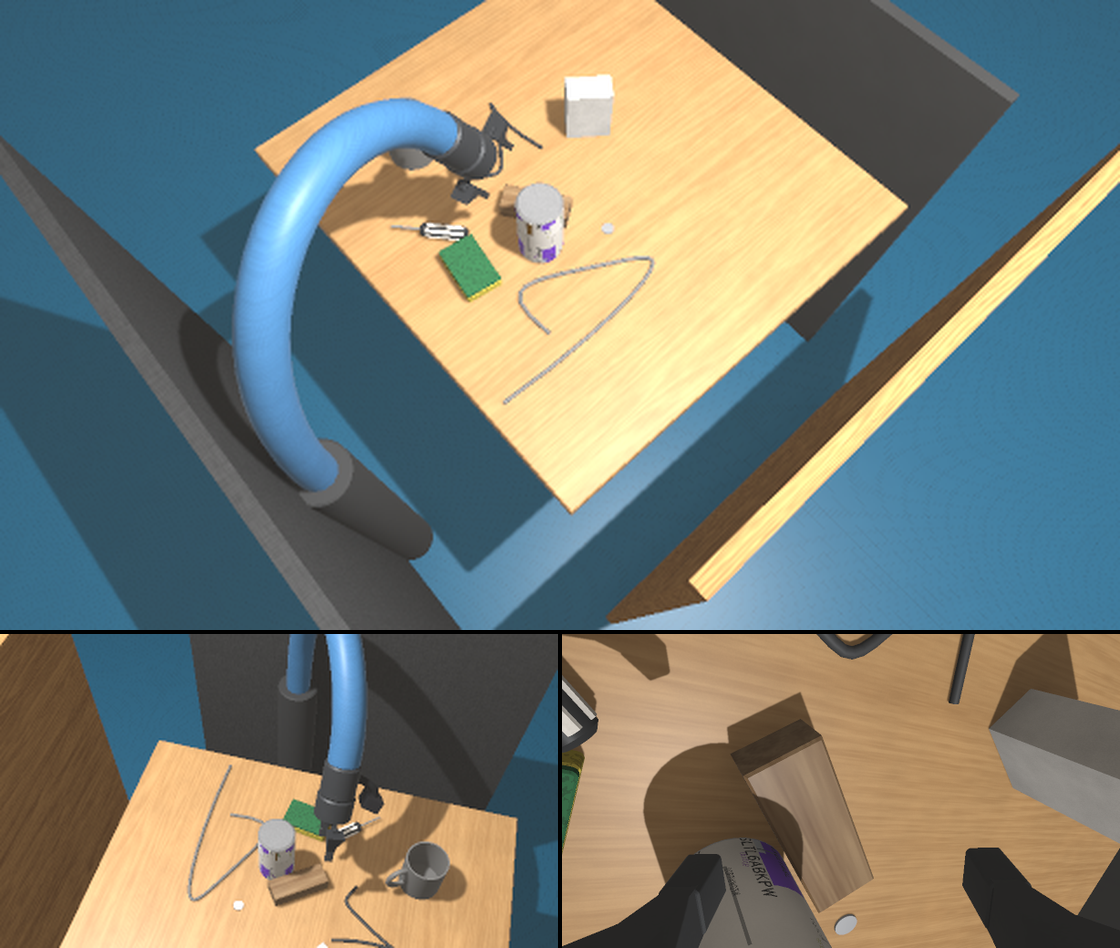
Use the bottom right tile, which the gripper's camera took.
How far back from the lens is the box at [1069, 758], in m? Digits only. 0.209
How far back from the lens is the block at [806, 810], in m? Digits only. 0.180
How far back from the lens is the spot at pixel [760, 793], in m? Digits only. 0.165
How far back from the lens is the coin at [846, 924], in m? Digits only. 0.278
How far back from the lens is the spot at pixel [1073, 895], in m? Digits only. 0.453
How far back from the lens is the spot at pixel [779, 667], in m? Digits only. 0.174
